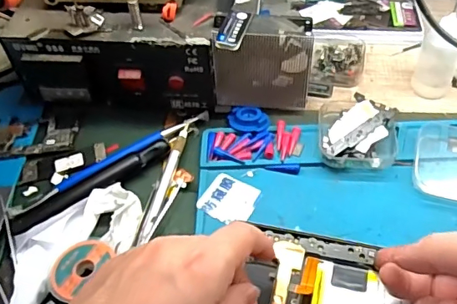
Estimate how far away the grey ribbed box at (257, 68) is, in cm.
40.8
